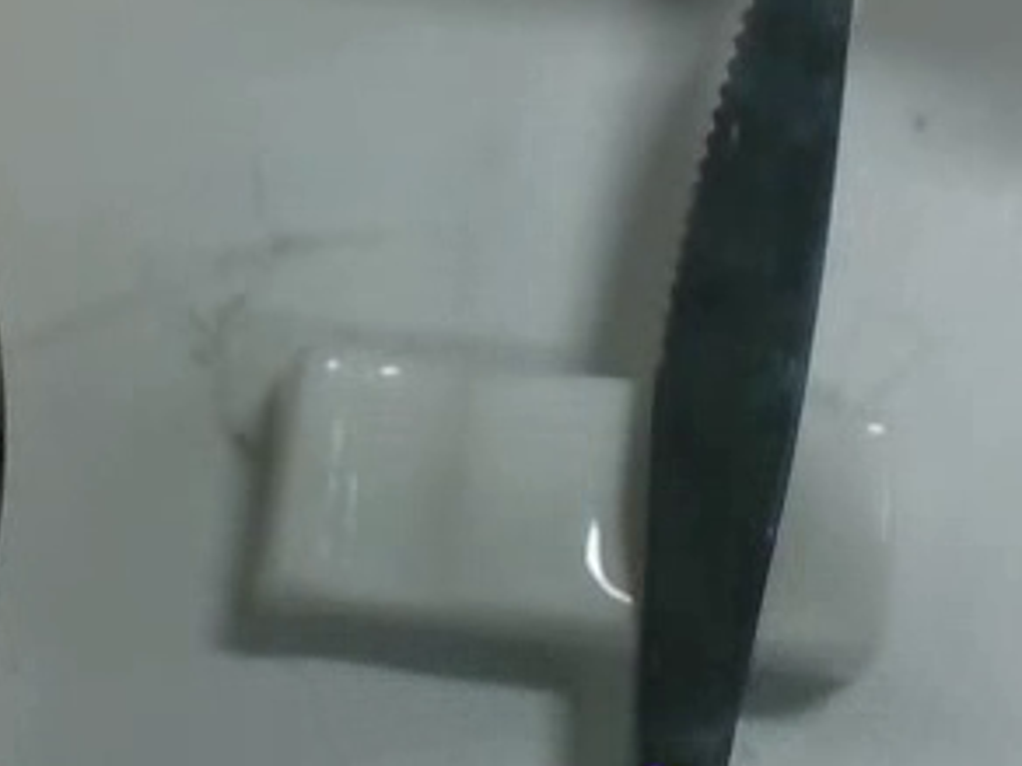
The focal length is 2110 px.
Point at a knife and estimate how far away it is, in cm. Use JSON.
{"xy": [736, 348], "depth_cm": 26.1}
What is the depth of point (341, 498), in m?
0.258
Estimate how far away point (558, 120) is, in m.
0.284
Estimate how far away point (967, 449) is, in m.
0.273
